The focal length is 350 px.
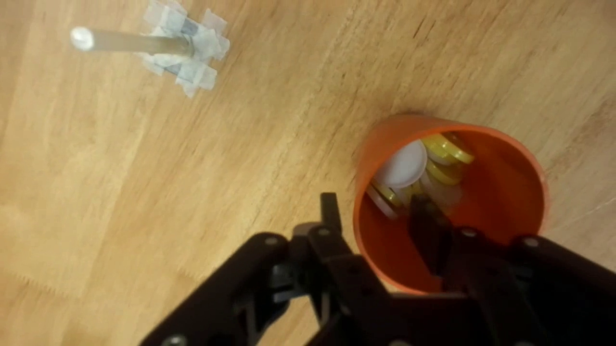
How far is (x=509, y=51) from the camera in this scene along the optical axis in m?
0.20

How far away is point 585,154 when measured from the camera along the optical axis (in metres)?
0.22

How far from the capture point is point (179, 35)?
7.81 inches

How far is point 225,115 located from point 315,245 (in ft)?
0.41

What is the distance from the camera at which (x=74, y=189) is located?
0.23 meters

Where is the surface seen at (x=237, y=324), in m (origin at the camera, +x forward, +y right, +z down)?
(0.087, -0.018, 0.037)

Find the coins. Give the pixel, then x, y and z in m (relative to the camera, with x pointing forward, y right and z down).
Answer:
(408, 166), at (0.183, 0.051, -0.005)

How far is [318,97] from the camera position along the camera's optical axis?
0.687ft

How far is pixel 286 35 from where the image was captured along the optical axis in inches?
7.79

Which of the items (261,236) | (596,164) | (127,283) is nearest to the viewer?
(261,236)

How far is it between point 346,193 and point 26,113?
20.3 cm

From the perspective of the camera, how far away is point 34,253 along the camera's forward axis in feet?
0.82

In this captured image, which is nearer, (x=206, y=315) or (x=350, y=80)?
(x=206, y=315)

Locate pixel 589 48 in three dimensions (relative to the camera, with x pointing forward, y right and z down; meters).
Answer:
(0.197, 0.156, -0.071)

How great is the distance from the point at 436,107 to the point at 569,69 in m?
0.07

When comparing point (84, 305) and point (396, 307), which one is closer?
point (396, 307)

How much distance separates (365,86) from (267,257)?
0.13 meters

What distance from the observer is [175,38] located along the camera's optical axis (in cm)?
19.0
